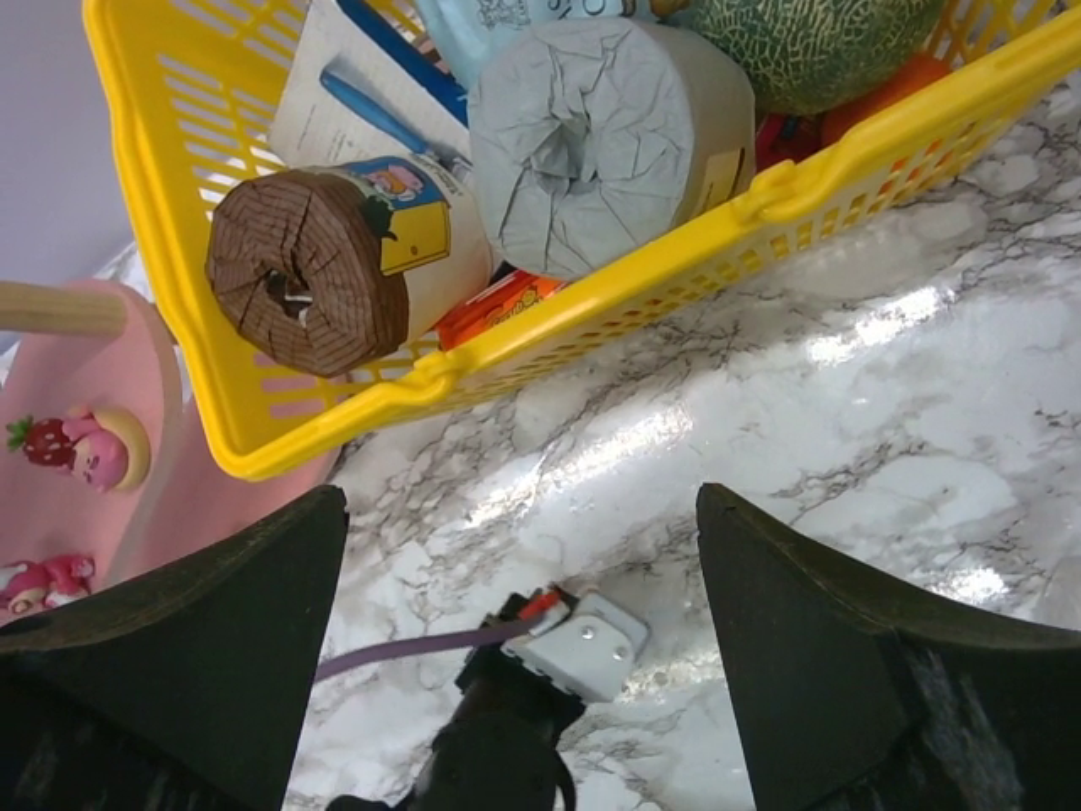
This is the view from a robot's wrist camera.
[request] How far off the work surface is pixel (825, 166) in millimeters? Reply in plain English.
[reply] Its height is 240 mm.
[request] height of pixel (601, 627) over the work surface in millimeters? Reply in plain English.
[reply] Its height is 160 mm.
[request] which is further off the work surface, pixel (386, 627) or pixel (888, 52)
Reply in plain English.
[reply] It's pixel (888, 52).
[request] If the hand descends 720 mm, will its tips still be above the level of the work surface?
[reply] no
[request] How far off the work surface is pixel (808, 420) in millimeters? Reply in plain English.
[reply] Its height is 0 mm.
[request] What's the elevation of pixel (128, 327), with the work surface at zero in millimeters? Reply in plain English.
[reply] Its height is 194 mm.
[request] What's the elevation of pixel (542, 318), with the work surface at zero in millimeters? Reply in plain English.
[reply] Its height is 234 mm.
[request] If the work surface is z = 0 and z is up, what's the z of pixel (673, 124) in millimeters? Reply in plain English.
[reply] It's 235 mm up.
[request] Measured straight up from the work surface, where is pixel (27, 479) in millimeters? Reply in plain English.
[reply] It's 196 mm up.
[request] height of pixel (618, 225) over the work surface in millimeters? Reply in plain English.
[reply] Its height is 222 mm.
